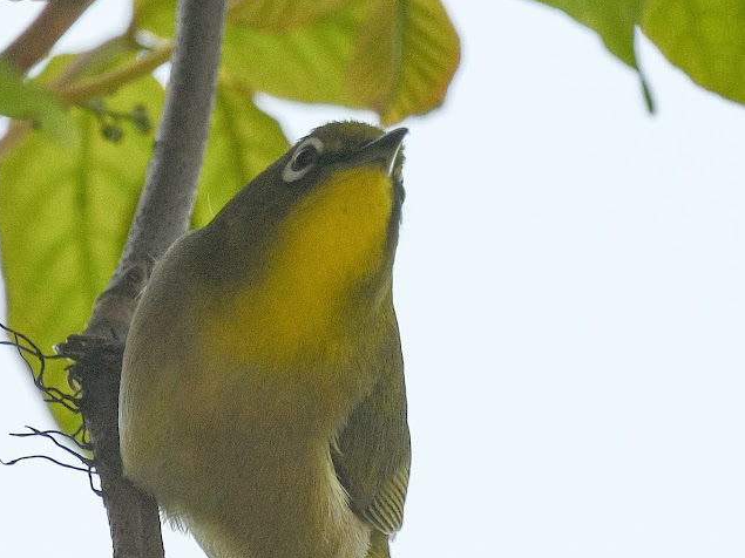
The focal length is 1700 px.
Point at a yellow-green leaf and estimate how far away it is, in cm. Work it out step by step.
Position in the image: (72, 218)
Edges: (58, 419), (139, 81)
Apparent size = sqrt((139 - 58)^2 + (419 - 81)^2) = 348 px
Real size: about 4.6 cm
Depth = focal length * real size / apparent size = 1700 * 4.6 / 348 = 22.5 cm
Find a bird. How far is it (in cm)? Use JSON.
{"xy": [283, 383], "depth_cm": 21.5}
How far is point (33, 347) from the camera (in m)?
0.219
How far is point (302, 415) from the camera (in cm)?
21.8
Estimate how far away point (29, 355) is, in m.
0.220
